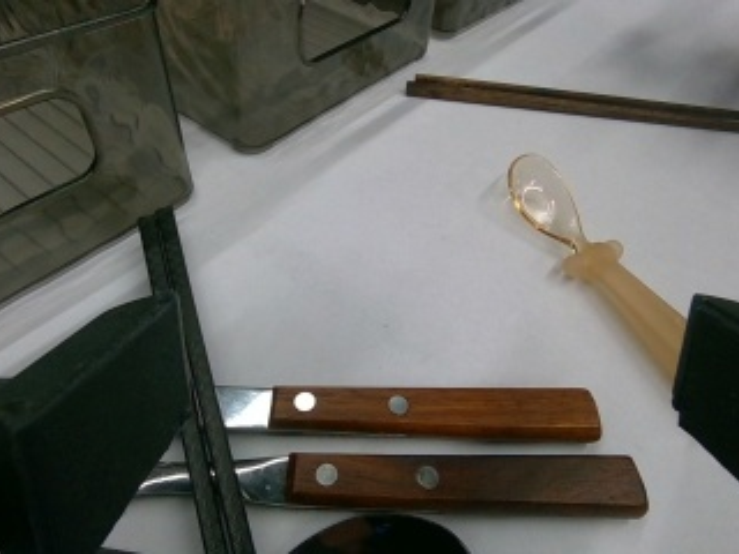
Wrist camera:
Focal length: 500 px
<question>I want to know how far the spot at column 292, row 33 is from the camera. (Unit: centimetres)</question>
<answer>roughly 20.8 cm</answer>
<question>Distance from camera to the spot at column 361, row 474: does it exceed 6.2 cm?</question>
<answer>yes</answer>
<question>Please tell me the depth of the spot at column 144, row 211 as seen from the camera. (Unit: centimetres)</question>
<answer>roughly 19.3 cm</answer>
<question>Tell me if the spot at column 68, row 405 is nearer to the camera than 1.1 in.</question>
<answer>no</answer>
